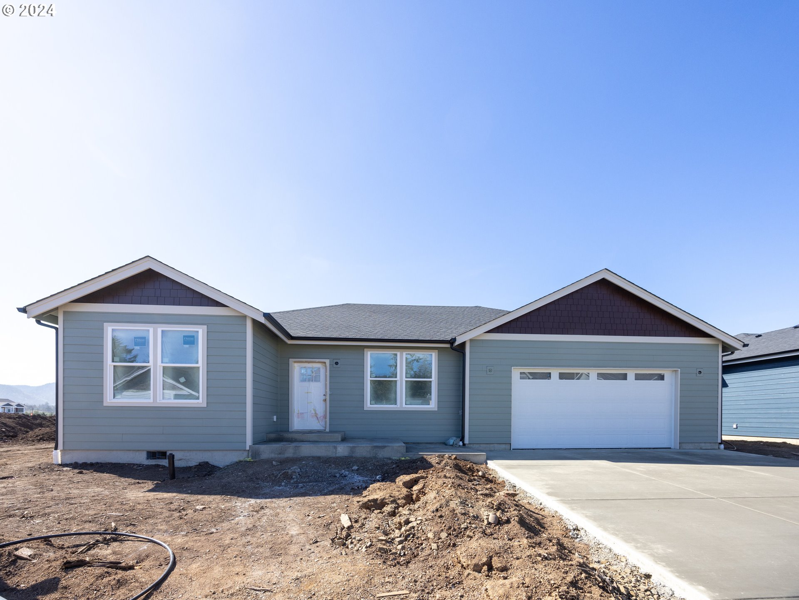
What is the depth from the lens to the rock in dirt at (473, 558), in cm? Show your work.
Edges: (456, 554), (493, 554)
Real size across the view ≈ 33.4 cm
Apparent size = 493 - 456 = 37 px
Focal length ≈ 450 px
Distance = focal length × real size / apparent size = 450 × 33.4 / 37 = 406.2 cm
